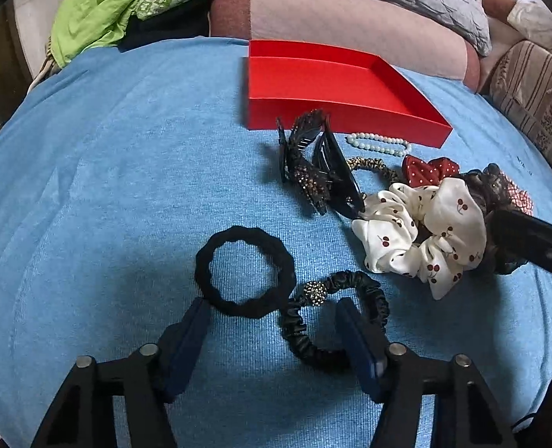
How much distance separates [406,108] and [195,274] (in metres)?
0.344

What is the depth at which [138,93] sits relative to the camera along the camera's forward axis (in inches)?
10.04

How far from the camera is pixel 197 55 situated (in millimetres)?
350

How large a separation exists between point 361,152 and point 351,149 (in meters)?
0.010

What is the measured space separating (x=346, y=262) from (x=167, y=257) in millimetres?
110

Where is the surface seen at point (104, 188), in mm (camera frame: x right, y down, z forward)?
(-142, -32, 161)

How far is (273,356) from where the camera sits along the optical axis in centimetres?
10.7

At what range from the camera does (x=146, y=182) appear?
0.550 feet

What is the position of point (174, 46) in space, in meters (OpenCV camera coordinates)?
(-0.214, -0.387, 0.377)

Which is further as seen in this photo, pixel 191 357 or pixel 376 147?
pixel 376 147

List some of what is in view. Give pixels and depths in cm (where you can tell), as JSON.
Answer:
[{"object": "sparkly bead", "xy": [315, 293], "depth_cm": 12.1}, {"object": "blue bed cover", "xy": [101, 175], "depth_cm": 16.9}, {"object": "white cherry-print scrunchie", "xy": [423, 233], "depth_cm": 12.6}, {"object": "plain black ring", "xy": [245, 272]}, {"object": "red tray", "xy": [353, 93], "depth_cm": 28.0}]

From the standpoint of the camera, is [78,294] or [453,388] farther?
[78,294]

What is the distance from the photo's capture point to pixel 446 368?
0.190 ft

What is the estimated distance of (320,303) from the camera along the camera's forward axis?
12.2 centimetres

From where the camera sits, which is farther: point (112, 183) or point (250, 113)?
point (250, 113)

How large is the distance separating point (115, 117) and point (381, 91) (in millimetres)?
371

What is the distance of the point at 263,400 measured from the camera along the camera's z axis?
0.307ft

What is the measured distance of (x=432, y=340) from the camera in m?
0.113
